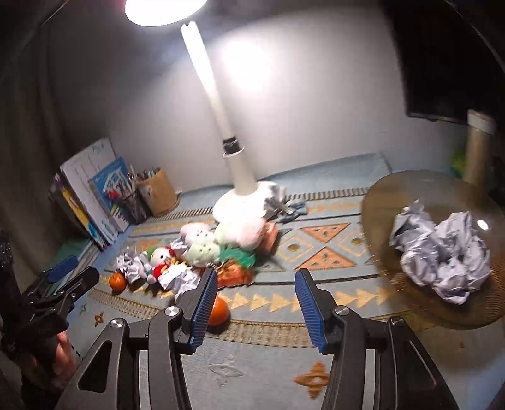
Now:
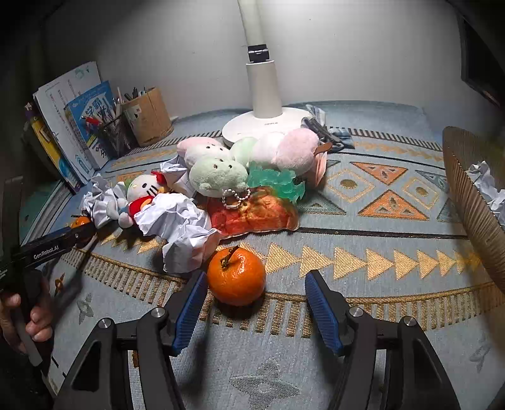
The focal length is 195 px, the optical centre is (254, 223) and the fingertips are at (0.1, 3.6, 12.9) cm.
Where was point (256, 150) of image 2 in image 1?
[227, 234]
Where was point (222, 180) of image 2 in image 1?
[206, 257]
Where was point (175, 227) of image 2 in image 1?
[181, 285]
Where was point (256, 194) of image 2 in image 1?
[226, 264]
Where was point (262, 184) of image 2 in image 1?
[229, 258]
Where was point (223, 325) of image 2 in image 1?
[207, 337]
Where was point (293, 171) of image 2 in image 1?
[246, 249]
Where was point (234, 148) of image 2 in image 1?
[217, 230]
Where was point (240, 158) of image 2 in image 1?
[220, 238]
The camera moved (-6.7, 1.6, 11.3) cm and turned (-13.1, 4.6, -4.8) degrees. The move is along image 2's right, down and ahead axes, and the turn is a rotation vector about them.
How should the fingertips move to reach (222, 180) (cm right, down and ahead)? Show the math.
In image 1: (206, 257)
Lens distortion: too large to triangulate
Estimated depth ≈ 15.1 cm
Right of the camera = (x - centre x) · depth / focal length = (222 - 254) · 15.1 / 195 = -2.5 cm
Down from the camera = (y - centre y) · depth / focal length = (180 - 223) · 15.1 / 195 = -3.3 cm
From the fingertips = (right, down, depth) - fingertips = (-2.5, -3.3, 15.1) - (0.1, 3.6, 12.9) = (-2.6, -6.9, 2.2) cm
Would the fingertips close on that exact spot? no
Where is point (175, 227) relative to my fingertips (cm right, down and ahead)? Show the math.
In image 1: (181, 285)
Lens distortion: too large to triangulate
Estimated depth ≈ 13.6 cm
Right of the camera ≈ -5.8 cm
Down from the camera ≈ 0.3 cm
From the fingertips = (right, down, depth) - fingertips = (-5.8, 0.3, 13.6) - (0.1, 3.6, 12.9) = (-5.9, -3.3, 0.7) cm
Would the fingertips close on that exact spot? no
